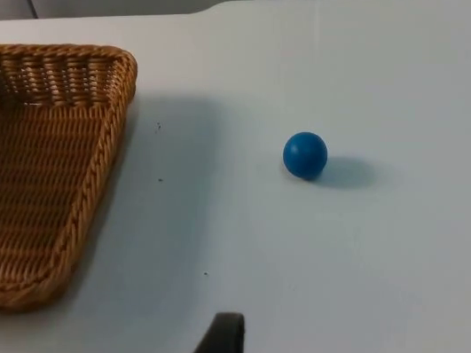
| the small blue ball measured width | 42 millimeters |
| lens-to-small blue ball distance | 497 millimeters |
